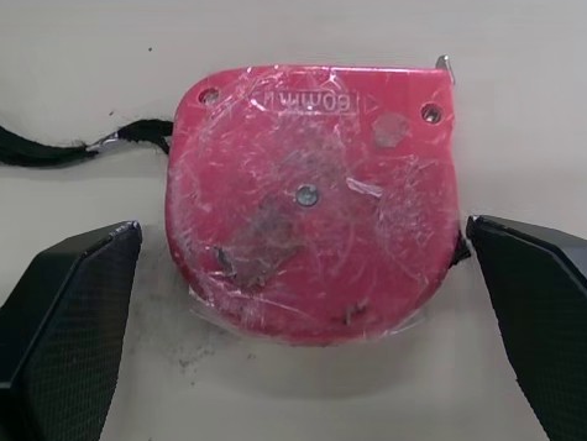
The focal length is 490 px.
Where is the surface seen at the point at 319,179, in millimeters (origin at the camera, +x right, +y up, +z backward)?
(5, 8, -92)

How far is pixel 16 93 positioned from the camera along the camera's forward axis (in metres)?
0.111

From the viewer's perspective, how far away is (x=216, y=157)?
0.304ft

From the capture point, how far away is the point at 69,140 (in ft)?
0.358

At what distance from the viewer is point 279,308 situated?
8.7cm

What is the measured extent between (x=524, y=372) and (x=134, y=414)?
0.073 m

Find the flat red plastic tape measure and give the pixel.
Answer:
[314, 203]

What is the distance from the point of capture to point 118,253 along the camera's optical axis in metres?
0.084

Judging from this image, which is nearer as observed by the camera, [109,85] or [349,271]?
[349,271]

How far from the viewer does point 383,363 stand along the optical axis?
0.102 metres

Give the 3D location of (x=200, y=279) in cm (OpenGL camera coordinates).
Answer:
(-1.7, -1.1, -8.8)

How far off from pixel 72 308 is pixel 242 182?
39 millimetres

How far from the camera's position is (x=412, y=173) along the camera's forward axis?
0.094m

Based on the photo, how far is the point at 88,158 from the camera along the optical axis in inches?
4.32

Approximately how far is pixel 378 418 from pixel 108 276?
0.194 feet
